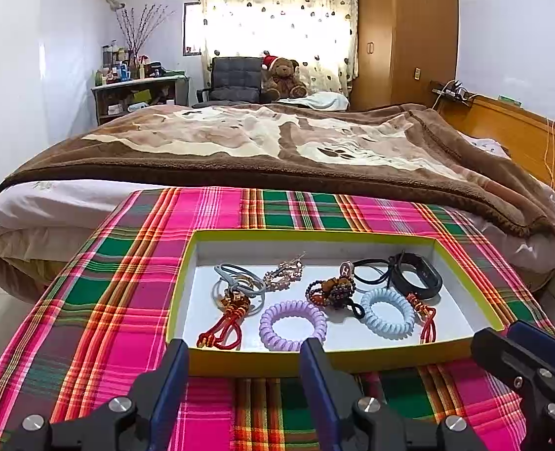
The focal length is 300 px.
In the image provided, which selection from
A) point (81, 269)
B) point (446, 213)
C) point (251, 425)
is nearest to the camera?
point (251, 425)

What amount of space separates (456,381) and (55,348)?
0.327 metres

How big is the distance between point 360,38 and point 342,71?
35.9cm

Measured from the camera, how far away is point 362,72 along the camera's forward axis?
7.486 ft

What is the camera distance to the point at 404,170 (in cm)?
86.2

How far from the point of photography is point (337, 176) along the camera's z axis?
2.006 feet

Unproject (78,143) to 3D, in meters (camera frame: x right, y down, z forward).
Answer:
(-0.553, -0.254, 0.710)

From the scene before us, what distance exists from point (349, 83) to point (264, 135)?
182.5cm

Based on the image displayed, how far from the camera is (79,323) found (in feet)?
0.672

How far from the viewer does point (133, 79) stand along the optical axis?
7.231ft

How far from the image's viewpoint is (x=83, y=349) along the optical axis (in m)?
0.184

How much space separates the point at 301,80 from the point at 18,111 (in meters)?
2.165

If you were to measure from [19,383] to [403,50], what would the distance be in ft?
7.624

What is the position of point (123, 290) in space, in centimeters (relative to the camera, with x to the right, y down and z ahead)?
(-14.2, 5.8, 25.1)

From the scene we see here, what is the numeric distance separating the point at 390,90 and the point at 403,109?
19.1 centimetres

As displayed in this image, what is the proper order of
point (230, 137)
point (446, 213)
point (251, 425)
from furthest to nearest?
point (230, 137), point (446, 213), point (251, 425)

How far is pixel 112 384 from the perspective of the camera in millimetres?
165

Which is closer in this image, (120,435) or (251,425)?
(120,435)

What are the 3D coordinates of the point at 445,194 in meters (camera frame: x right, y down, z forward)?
(0.383, -0.080, 0.615)

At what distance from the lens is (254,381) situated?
0.611ft

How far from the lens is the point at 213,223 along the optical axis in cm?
37.8

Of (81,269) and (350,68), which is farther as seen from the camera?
(350,68)

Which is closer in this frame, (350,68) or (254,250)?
(254,250)
